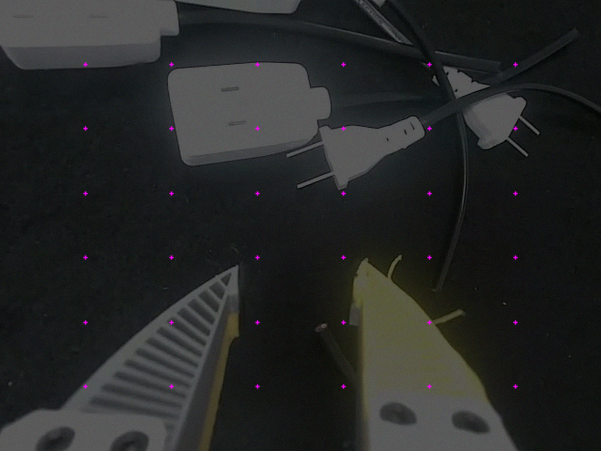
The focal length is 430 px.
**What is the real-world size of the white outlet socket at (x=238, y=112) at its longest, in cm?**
6

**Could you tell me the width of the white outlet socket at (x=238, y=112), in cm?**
3

